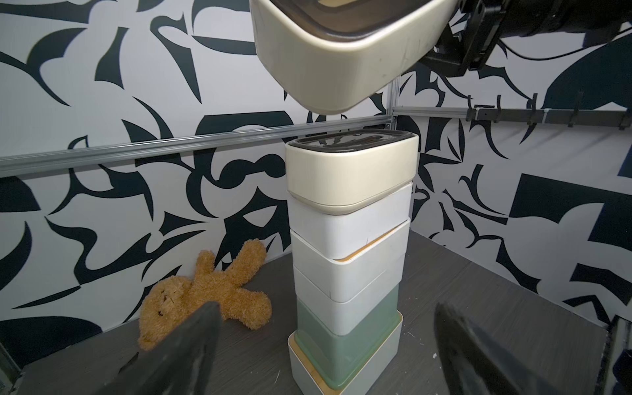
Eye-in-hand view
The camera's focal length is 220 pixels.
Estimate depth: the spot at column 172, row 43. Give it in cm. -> The z-distance from the camera to the spot at column 172, row 43 is 49.6 centimetres.
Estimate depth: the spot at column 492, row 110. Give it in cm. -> The z-distance from the camera to the spot at column 492, row 110 is 66.0 centimetres.
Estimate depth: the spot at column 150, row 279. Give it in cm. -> The z-distance from the camera to the spot at column 150, row 279 is 59.3 centimetres.
